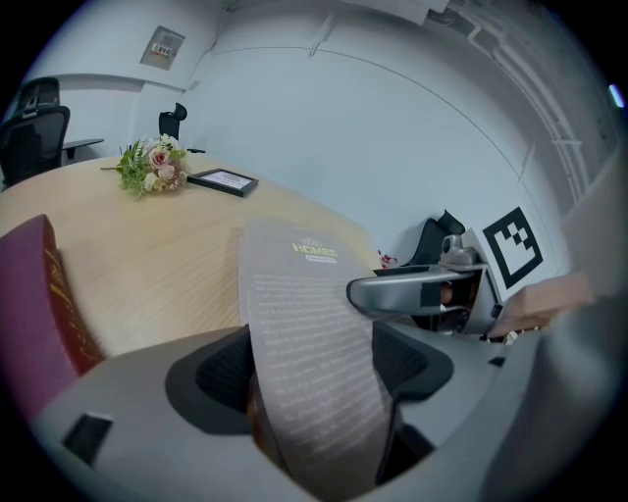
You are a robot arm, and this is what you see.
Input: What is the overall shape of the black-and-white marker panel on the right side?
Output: Square
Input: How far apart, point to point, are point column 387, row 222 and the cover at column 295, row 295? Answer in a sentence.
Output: The straight-line distance between point column 387, row 222 and the cover at column 295, row 295 is 147.0 cm.
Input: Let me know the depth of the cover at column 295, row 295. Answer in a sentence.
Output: The distance between the lens and the cover at column 295, row 295 is 9.8 cm.
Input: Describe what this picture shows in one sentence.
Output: A gripper holds a grey book with printed text over a light wooden table, with flowers and a dark frame on the table and black office chairs in a white-walled room.
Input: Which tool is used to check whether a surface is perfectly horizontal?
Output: A spirit level
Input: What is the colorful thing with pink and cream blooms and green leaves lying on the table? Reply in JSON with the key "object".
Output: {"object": "bouquet of flowers"}
